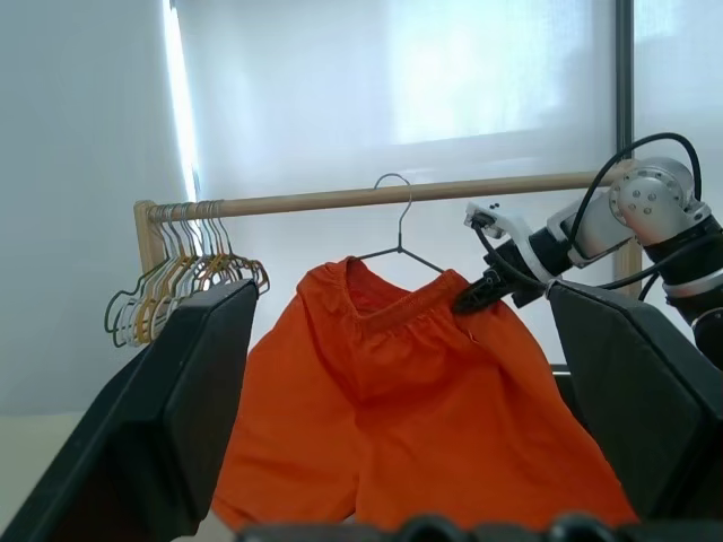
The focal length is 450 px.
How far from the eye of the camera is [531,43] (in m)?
1.018

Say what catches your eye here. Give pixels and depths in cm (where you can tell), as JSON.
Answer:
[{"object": "wooden rail", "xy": [384, 197], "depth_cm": 73.9}, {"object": "thin grey-olive wire hanger", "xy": [398, 232]}]

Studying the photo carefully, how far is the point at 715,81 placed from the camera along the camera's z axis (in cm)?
87.8

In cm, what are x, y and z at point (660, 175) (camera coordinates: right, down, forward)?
(24.4, -7.8, 35.8)

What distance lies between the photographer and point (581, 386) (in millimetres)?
93

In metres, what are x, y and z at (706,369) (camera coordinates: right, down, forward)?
(0.053, 0.015, 0.067)

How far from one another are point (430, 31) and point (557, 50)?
0.967 feet

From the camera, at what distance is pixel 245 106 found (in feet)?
3.734

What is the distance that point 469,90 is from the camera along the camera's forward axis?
1.055m

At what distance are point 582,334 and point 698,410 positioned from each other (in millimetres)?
32

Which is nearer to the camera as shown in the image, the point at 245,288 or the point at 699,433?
the point at 699,433

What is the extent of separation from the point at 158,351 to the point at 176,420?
0.012 meters

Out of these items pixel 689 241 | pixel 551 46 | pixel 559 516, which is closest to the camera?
pixel 559 516

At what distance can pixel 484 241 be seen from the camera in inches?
18.44

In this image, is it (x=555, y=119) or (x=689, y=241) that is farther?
(x=555, y=119)

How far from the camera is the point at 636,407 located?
0.075m

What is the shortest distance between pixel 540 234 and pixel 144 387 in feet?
1.399

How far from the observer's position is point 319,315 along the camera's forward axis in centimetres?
48.5
